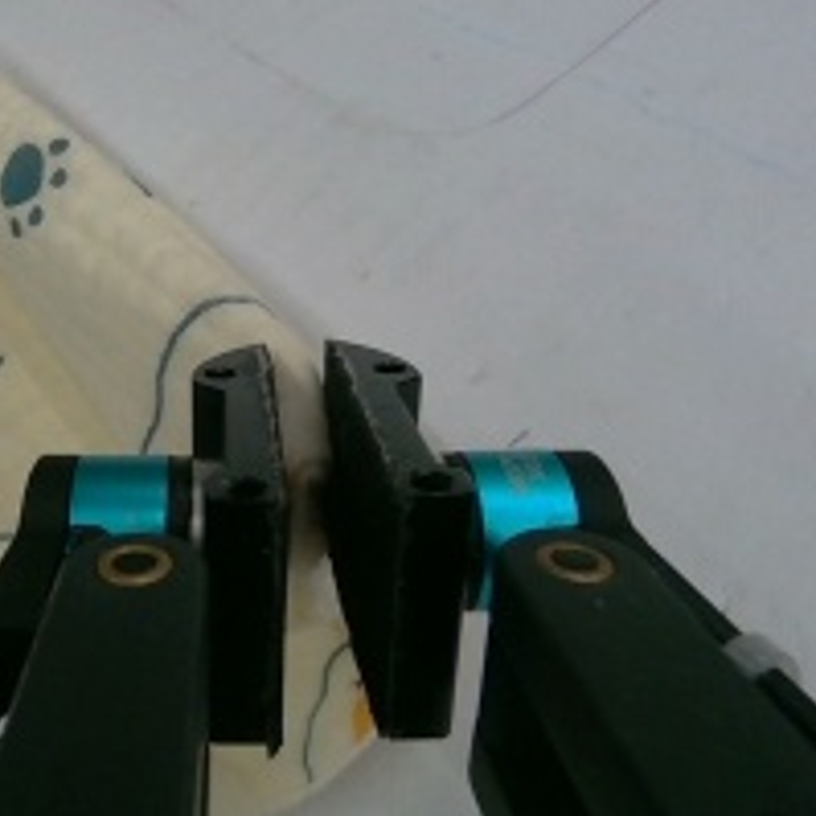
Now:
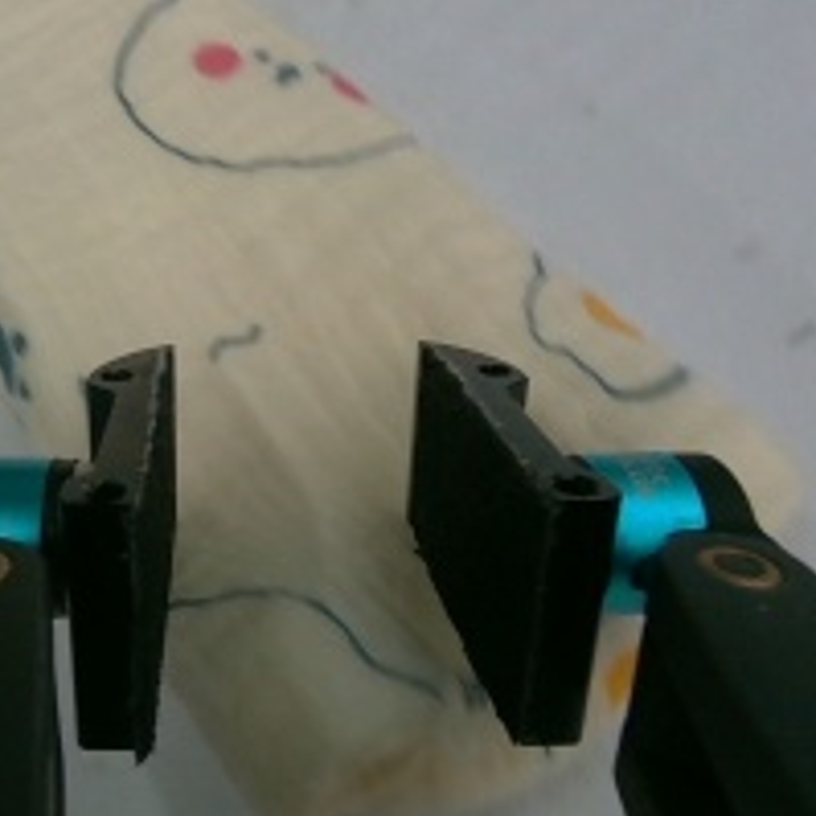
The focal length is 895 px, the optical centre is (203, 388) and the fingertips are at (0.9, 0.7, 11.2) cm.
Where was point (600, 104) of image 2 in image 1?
[372, 271]
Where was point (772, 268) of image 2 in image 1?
[498, 389]
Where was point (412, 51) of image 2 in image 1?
[235, 241]
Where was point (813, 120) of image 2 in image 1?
[528, 267]
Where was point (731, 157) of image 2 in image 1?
[468, 304]
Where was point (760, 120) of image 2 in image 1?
[489, 271]
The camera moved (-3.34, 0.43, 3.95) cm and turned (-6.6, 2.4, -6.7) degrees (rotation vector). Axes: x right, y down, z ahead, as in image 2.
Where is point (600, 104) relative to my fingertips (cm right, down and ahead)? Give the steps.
Same point in image 1: (372, 271)
Lens distortion: small
Without the rotation = (372, 271) rotated by (6.6, -2.4, 6.7) degrees = (355, 184)
Disparity in x = 355 - 600 = -245 px
Pixels from centre = 355 - 203 = 152 px
Depth = (focal length * move right - pixels from centre * move ahead) / disparity = (895 * (-3.34) - 152 * 3.95) / (-245) = (-2989.3 - 600.4) / (-245) = -3589.7 / (-245) = 14.7 cm
Right of the camera = (x - centre x) * depth / focal length = (600 - 203) * 14.7 / 895 = 6.5 cm
Down from the camera = (y - centre y) * depth / focal length = (104 - 388) * 14.7 / 895 = -4.7 cm
From the fingertips = (right, down, depth) - fingertips = (6.5, -4.7, 14.7) - (0.9, 0.7, 11.2) = (5.6, -5.4, 3.5) cm
Is that point where the fingertips would close? no
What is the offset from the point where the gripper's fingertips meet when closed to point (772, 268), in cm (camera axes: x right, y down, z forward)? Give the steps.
Same point in image 1: (498, 389)
Lens distortion: small
Without the rotation = (498, 389) rotated by (6.6, -2.4, 6.7) degrees = (462, 318)
Disparity in x = 462 - 772 = -310 px
Pixels from centre = 462 - 203 = 259 px
Depth = (focal length * move right - pixels from centre * move ahead) / disparity = (895 * (-3.34) - 259 * 3.95) / (-310) = (-2989.3 - 1023.05) / (-310) = -4012.35 / (-310) = 12.9 cm
Right of the camera = (x - centre x) * depth / focal length = (772 - 203) * 12.9 / 895 = 8.2 cm
Down from the camera = (y - centre y) * depth / focal length = (268 - 388) * 12.9 / 895 = -1.7 cm
From the fingertips = (right, down, depth) - fingertips = (8.2, -1.7, 12.9) - (0.9, 0.7, 11.2) = (7.3, -2.4, 1.7) cm
Is that point where the fingertips would close? no
